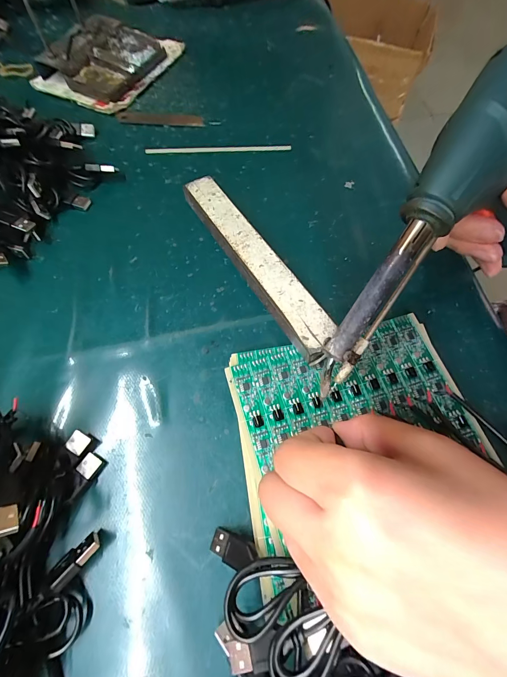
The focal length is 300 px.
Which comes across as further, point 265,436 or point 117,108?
point 117,108

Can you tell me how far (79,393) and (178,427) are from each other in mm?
76

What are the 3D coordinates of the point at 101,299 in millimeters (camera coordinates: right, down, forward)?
(-124, -32, 248)

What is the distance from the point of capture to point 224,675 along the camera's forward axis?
0.158m

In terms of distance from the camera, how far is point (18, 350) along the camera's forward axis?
0.762 feet

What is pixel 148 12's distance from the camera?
43.5 centimetres

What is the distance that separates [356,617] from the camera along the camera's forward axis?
10.3 centimetres

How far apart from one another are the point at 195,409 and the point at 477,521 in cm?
16.3

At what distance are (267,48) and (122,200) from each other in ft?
0.999

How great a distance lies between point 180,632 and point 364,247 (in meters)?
0.296

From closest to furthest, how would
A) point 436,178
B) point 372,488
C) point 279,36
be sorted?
point 372,488, point 436,178, point 279,36

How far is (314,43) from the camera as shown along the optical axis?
39.4cm

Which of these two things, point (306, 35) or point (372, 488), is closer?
point (372, 488)

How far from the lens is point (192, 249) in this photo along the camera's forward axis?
270 millimetres

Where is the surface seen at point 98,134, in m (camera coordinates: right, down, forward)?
(-0.167, -0.219, 0.327)

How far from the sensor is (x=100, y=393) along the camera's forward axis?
0.716ft

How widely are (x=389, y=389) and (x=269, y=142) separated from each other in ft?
0.925

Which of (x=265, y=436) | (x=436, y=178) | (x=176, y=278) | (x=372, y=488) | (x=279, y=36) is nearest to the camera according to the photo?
(x=372, y=488)

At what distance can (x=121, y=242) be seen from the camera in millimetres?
272

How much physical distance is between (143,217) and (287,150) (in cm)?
16.7

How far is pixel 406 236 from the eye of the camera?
0.158m

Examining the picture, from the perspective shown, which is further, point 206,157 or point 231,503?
point 206,157

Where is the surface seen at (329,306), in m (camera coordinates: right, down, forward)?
(0.062, -0.026, 0.246)
